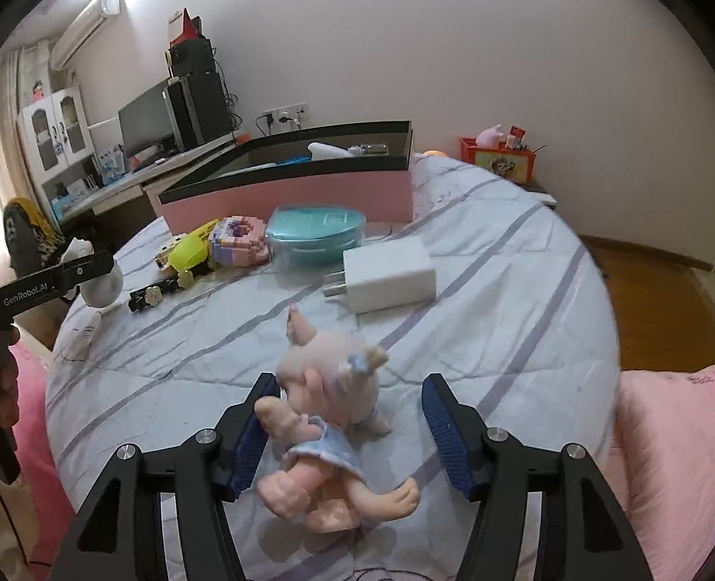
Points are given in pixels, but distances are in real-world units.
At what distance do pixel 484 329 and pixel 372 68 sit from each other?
1.391 metres

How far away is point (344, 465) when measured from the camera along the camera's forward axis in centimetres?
7.3

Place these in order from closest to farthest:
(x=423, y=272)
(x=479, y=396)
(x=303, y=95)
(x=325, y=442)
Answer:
(x=325, y=442)
(x=479, y=396)
(x=423, y=272)
(x=303, y=95)

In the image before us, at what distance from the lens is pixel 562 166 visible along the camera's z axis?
3.797ft

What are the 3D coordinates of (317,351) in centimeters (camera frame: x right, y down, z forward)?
(-1.3, 2.0, 9.5)

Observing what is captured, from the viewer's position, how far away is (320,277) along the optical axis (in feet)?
0.631

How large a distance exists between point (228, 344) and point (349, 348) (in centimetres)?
9.1

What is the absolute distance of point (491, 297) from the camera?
0.154 metres

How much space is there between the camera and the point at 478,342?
0.132 metres

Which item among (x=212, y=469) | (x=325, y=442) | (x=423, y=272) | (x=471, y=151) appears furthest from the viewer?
(x=471, y=151)

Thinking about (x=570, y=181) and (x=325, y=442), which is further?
(x=570, y=181)

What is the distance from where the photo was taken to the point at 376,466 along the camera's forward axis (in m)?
0.093

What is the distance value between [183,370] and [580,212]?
1.883 metres

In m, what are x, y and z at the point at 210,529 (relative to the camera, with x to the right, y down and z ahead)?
(-0.029, 0.048, 0.038)

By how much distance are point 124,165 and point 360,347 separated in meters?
2.315

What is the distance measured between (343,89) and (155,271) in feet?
4.293

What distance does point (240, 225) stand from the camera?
0.225 m

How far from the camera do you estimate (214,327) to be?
0.165 m

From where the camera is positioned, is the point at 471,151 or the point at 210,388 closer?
the point at 210,388

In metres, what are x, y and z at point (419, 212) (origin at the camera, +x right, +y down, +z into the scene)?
(0.055, -0.069, 0.246)

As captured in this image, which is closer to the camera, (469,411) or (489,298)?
(469,411)

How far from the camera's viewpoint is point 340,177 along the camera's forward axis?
22.5 centimetres

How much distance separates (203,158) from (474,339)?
130.4cm
